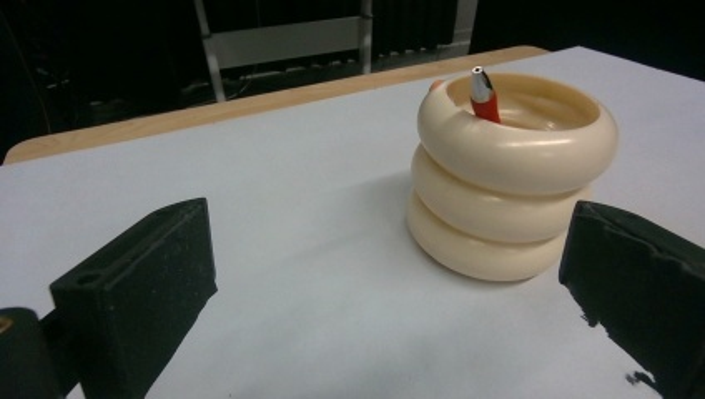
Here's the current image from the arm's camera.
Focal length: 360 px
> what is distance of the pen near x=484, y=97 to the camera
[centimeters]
I'd estimate 16.3 centimeters.
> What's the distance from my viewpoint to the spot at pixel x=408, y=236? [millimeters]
250 millimeters, roughly.
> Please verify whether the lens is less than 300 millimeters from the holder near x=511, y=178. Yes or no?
yes
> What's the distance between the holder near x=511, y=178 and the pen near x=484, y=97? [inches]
I'd say 1.6 inches.
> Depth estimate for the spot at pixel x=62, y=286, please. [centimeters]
Roughly 5.6 centimeters.
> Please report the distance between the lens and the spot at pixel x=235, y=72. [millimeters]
Estimated at 1949 millimeters.
